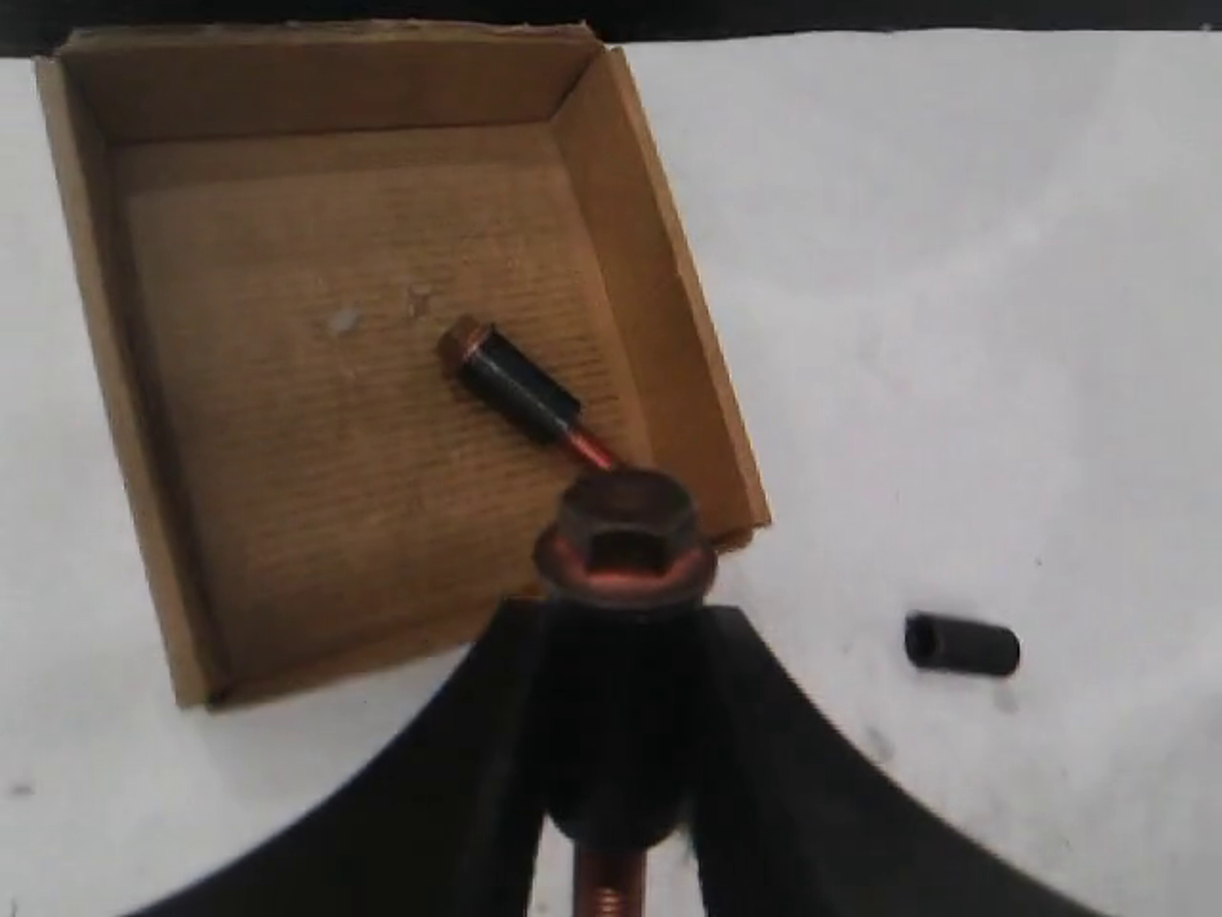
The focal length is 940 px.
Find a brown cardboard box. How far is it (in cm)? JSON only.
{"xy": [294, 199], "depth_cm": 27.7}
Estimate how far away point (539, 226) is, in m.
0.306
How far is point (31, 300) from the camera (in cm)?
24.4
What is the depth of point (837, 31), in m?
0.384
